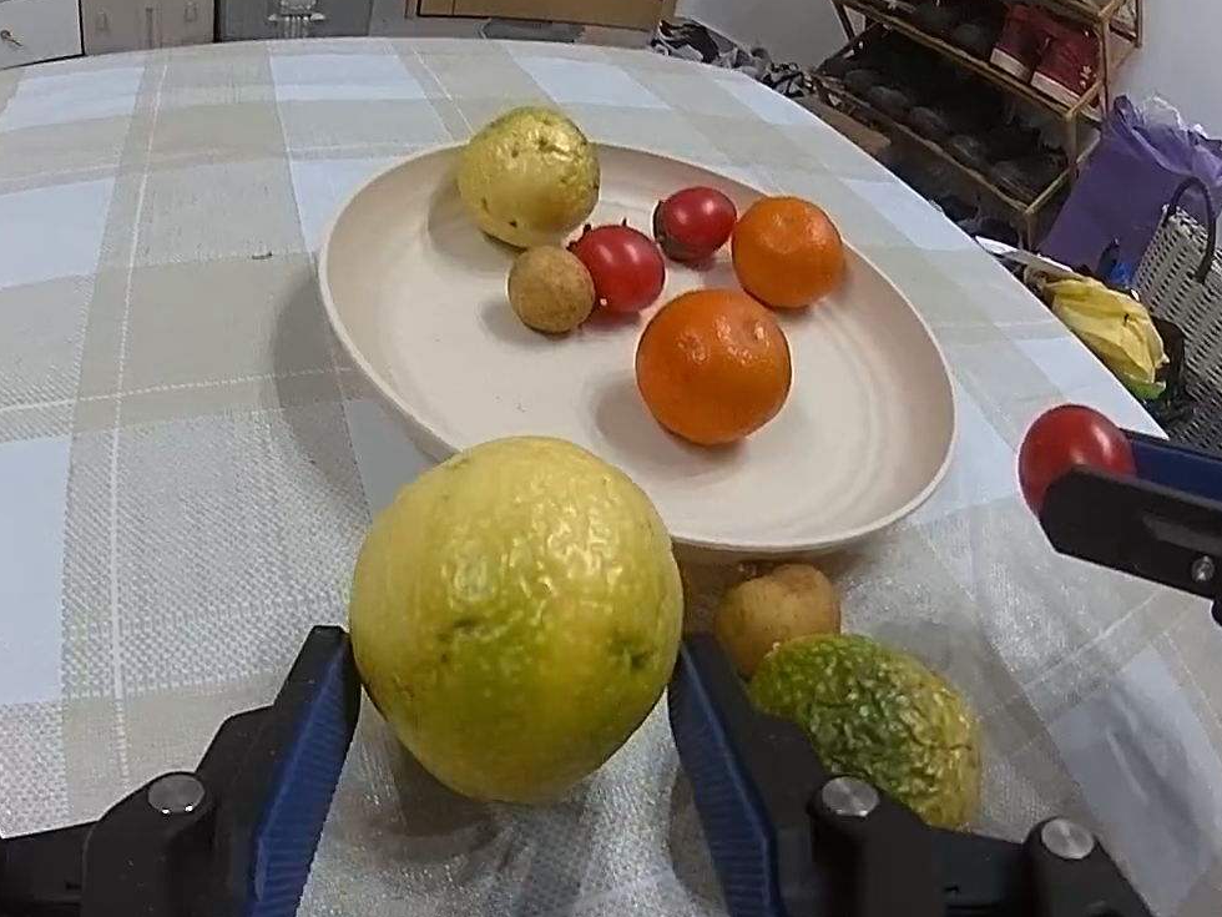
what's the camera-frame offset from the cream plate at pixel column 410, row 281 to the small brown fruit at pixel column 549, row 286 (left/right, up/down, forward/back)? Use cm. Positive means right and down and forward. 4.3, 0.6, -2.1
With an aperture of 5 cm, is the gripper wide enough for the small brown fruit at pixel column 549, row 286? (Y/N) Y
